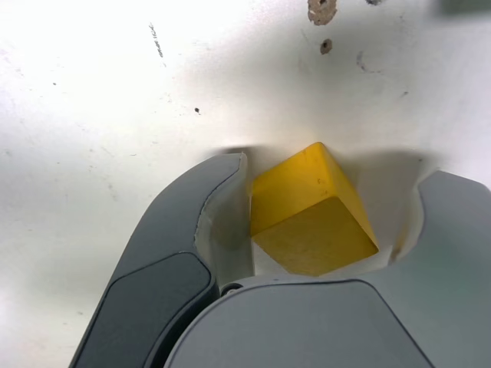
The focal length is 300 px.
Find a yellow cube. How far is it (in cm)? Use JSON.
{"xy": [309, 221], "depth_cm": 11.7}
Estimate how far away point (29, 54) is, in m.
0.123
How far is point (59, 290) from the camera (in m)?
0.233
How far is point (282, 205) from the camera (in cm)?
12.3
